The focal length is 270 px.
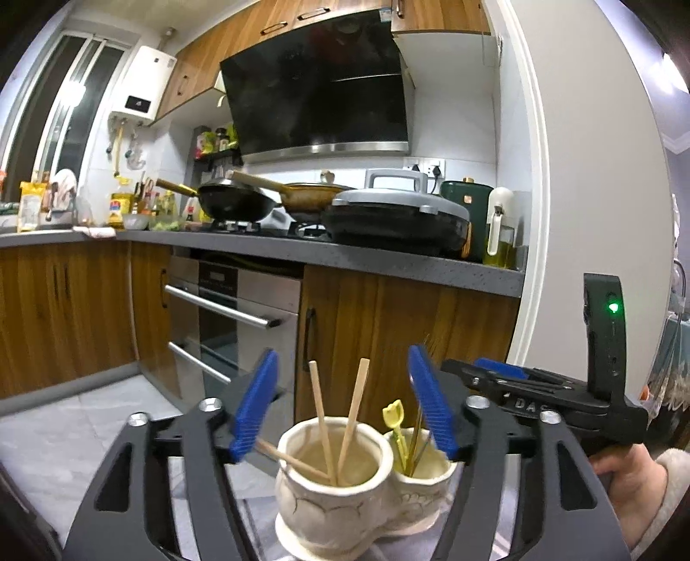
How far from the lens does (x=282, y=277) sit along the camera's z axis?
1.940 ft

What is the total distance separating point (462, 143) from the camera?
2.870ft

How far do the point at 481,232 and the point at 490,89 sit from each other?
0.708 m

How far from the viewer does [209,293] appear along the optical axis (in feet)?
2.331

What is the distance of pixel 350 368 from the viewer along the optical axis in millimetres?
543

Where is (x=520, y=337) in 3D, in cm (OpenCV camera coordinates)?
(25.2, 7.6, 31.8)

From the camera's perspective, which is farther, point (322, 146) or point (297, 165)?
point (297, 165)

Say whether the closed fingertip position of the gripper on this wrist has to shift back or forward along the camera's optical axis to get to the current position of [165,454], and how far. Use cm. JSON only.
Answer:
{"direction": "back", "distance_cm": 6.6}

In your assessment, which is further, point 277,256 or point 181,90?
point 181,90

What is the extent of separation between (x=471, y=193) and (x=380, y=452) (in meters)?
0.762

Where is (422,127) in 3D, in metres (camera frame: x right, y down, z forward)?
(0.320, -0.648, 0.927)

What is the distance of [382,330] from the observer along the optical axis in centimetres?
50.7

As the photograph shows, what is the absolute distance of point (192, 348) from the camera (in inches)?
31.12

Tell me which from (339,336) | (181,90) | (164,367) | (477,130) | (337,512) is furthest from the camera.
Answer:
(181,90)

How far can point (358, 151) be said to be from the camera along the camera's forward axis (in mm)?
1014

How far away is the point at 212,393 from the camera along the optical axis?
78.0cm

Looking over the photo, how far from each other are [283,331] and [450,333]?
1.208 feet

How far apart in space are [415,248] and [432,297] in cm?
9.2

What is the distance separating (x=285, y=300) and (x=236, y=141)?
1.124 metres

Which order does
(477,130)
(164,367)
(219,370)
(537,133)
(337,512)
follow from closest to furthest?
(337,512), (537,133), (219,370), (477,130), (164,367)

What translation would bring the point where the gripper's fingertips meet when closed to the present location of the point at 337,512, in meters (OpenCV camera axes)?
(-0.005, 0.119, 0.000)

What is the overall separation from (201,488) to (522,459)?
0.350 feet

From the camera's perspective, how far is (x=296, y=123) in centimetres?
101.7

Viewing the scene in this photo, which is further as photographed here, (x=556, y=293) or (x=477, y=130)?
(x=477, y=130)

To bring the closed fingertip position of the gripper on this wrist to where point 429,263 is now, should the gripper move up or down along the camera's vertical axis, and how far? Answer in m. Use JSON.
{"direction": "up", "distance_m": 0.072}

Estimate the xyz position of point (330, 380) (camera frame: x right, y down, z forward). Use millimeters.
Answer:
(-34, 213, 568)

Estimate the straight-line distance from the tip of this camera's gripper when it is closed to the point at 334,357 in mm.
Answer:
444
